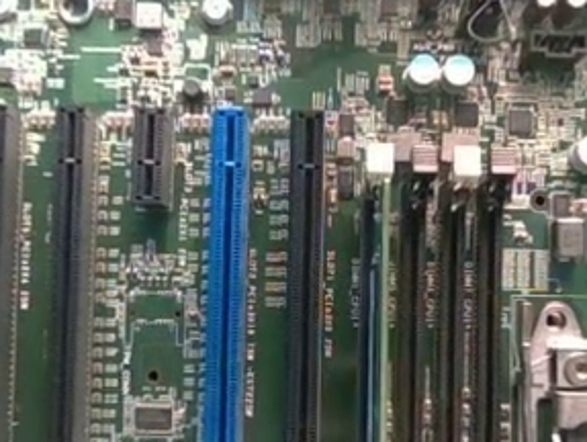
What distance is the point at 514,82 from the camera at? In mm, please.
Around 221 mm.
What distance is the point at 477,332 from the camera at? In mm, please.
Around 211 mm.
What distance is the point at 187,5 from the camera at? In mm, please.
Around 227 mm.
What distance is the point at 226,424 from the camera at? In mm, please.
Around 205 mm.
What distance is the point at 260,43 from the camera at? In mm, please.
Around 224 mm.
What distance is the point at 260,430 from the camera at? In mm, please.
Around 212 mm.
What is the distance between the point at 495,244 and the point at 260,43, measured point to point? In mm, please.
Around 84 mm.
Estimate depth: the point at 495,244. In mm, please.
Around 212 mm.
